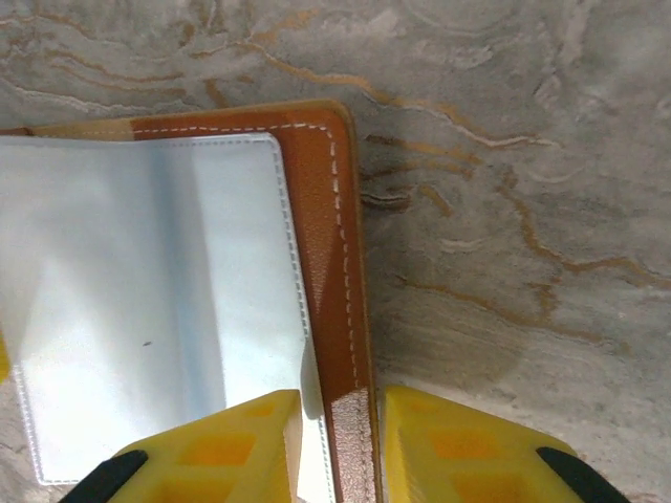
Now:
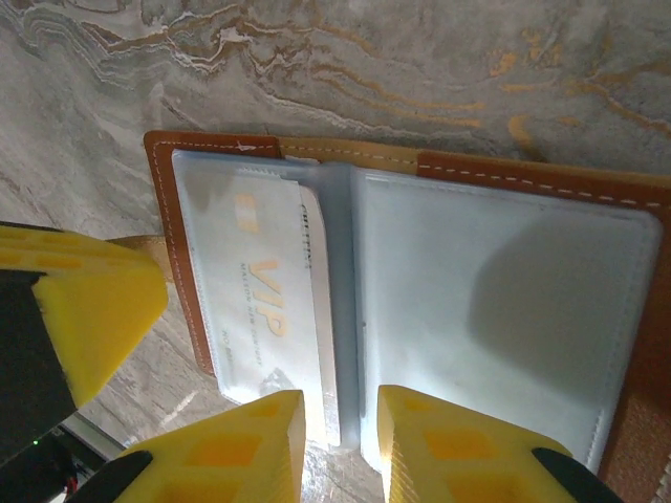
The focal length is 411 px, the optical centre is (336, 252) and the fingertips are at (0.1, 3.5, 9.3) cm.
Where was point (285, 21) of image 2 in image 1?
[10, 11]
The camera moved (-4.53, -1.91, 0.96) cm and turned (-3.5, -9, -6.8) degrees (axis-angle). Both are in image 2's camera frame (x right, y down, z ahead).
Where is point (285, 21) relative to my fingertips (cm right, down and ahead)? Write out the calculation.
Match in image 1: (10, 11)
Lens distortion: small
With the camera's turn undone = (10, 11) rotated by (3.5, 9, 6.8) degrees = (123, -29)
Shift in x = 123 - 285 = -162 px
Pixels from centre = 123 - 336 = -213 px
Depth = (focal length × move right - pixels from centre × move ahead) / shift = (411 × (-4.53) - (-213) × 0.96) / (-162) = (-1861.83 - (-204.48)) / (-162) = -1657.35 / (-162) = 10.2 cm
Right of the camera = (x - centre x) × depth / focal length = (285 - 336) × 10.2 / 411 = -1.3 cm
Down from the camera = (y - centre y) × depth / focal length = (21 - 252) × 10.2 / 411 = -5.7 cm
From the fingertips = (right, down, depth) - fingertips = (-1.3, -5.7, 10.2) - (0.1, 3.5, 9.3) = (-1.4, -9.2, 0.9) cm
Between the fingers? no
